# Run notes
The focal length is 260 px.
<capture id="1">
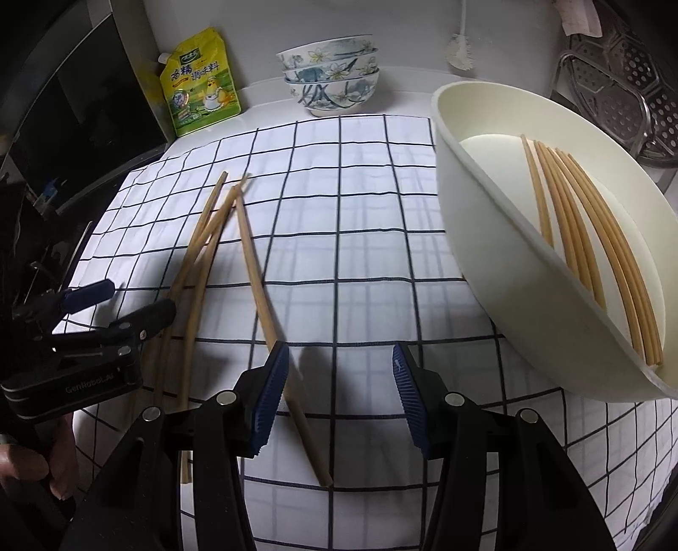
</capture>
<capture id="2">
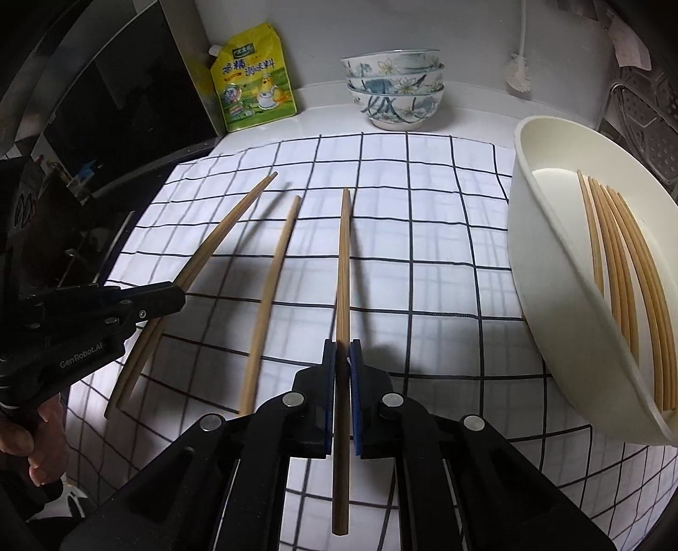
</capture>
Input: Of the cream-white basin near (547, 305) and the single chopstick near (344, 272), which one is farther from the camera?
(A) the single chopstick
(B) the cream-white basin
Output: A
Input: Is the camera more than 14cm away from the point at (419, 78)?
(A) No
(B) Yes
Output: B
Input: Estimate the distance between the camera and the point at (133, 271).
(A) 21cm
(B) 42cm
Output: A
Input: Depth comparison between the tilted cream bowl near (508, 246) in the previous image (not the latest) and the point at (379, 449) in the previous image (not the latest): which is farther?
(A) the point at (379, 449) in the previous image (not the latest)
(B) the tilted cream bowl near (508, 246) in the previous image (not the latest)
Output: A
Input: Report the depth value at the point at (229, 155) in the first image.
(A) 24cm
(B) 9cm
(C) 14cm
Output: A
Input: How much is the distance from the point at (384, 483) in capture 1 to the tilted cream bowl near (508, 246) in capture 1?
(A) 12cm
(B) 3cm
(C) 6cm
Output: A
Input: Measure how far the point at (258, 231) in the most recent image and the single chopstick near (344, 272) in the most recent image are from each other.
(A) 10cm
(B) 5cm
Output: A
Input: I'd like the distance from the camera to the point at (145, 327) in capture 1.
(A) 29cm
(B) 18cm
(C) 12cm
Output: C
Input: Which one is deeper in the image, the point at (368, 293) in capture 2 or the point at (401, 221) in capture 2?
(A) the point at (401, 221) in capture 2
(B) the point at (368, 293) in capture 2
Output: A
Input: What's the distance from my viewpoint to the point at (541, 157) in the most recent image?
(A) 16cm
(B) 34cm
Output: A
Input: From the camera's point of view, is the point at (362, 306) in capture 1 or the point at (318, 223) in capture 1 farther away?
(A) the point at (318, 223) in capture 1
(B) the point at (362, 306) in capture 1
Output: A
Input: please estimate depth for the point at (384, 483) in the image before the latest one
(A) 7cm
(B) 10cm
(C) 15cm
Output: B
